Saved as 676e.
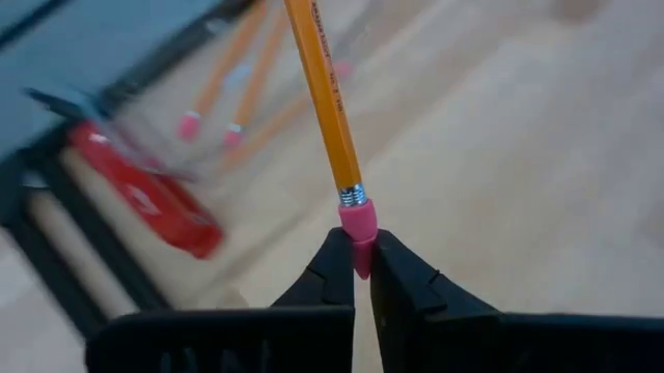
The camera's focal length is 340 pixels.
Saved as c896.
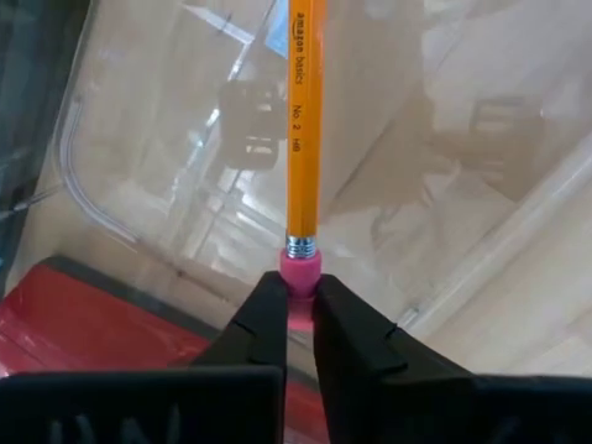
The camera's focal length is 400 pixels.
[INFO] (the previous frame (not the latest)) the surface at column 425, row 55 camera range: 38.7 cm.
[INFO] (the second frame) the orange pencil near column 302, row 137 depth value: 8.5 cm.
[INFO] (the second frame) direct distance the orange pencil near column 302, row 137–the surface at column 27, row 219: 13.3 cm.
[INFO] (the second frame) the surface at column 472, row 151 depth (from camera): 12.3 cm.
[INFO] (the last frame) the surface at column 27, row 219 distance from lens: 15.6 cm.
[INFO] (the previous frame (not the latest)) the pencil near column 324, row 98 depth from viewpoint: 8.8 cm.
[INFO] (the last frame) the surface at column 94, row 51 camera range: 12.3 cm.
